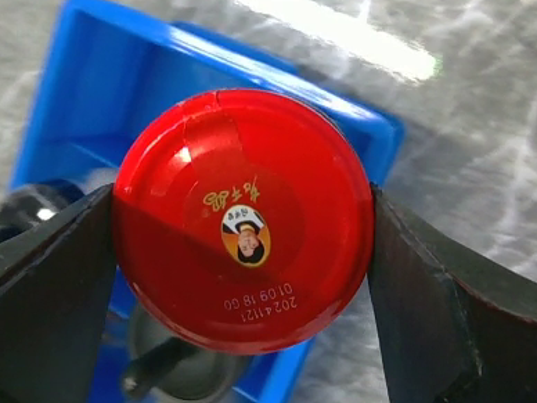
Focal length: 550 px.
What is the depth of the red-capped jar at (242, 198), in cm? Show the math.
Real size ≈ 6.4 cm
Opposite edges: (242, 90), (242, 353)
Size in the image = 353 - 90 = 263 px
Distance from the camera = focal length · real size / size in the image = 550 · 6.4 / 263 = 13.4 cm
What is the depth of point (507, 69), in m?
0.302
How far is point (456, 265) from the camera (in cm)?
9.0
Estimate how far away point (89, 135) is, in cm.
35.9
